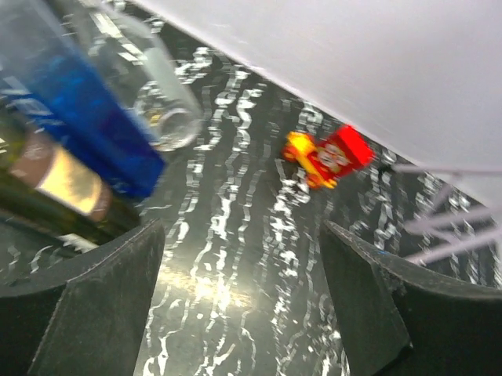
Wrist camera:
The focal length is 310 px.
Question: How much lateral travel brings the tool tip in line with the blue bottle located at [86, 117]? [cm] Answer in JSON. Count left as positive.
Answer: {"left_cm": 15.0}

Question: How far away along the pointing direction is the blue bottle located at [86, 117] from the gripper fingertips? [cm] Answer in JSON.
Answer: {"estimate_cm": 15.8}

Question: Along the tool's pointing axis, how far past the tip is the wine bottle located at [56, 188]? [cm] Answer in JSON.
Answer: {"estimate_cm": 9.1}

